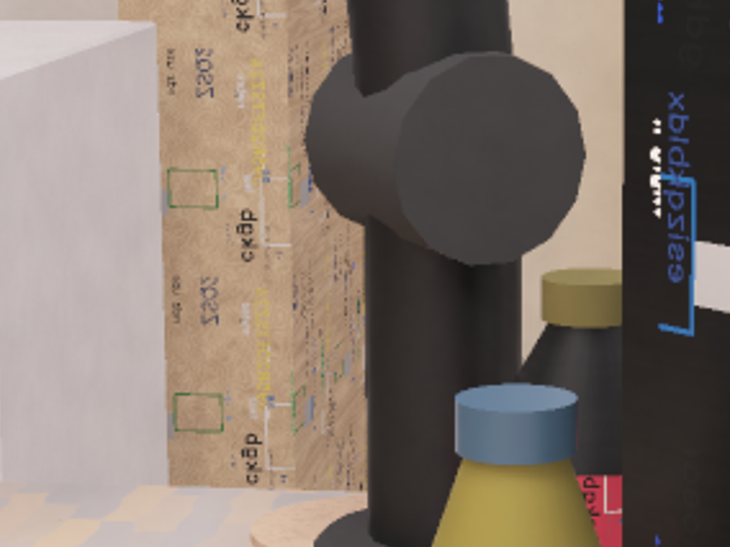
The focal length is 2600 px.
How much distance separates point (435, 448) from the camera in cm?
86.8

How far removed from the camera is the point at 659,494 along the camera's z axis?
2.188 ft

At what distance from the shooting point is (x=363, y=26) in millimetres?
852

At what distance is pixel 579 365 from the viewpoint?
0.79m

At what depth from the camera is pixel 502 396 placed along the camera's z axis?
634 mm

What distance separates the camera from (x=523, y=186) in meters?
0.85

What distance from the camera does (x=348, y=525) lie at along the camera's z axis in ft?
2.99
